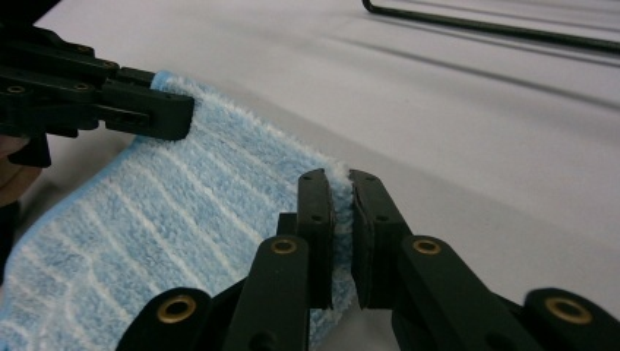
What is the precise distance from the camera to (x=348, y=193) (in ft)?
0.32

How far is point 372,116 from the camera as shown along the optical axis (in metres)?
0.15

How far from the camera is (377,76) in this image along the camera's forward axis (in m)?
0.17

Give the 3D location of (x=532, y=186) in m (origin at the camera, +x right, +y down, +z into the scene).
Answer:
(0.082, 0.004, 0.116)

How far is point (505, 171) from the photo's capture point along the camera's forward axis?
0.12 metres

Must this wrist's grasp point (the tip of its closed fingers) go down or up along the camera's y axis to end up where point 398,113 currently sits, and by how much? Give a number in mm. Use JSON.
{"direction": "up", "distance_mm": 36}

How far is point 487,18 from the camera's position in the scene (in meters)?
0.16

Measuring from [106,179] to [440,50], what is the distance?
0.639 feet

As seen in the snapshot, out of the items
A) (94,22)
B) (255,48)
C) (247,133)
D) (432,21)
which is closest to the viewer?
(247,133)

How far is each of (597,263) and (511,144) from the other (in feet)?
0.16

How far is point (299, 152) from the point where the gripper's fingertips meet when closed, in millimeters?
24

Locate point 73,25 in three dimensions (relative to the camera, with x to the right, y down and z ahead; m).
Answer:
(-0.260, -0.165, 0.348)

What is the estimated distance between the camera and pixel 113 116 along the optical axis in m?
0.14

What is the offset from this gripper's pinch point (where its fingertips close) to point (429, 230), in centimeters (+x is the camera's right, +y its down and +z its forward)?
(3.7, 1.4, 0.8)

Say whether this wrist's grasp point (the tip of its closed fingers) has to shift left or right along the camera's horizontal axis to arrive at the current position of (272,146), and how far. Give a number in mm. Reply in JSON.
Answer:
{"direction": "left", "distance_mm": 24}

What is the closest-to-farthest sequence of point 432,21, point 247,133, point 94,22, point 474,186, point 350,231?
point 350,231
point 474,186
point 247,133
point 432,21
point 94,22

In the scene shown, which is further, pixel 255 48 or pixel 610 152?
pixel 255 48

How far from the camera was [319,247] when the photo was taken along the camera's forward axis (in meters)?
0.07

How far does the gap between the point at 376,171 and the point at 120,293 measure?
118 millimetres

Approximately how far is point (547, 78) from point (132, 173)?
0.667 ft

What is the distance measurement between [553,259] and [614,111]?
64mm

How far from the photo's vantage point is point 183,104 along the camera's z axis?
15.2 centimetres

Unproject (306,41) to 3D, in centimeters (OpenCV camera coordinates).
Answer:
(-0.2, -8.4, 19.8)

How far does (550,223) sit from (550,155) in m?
0.03

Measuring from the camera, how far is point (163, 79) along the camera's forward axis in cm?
16.2

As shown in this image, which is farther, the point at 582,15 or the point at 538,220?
the point at 582,15
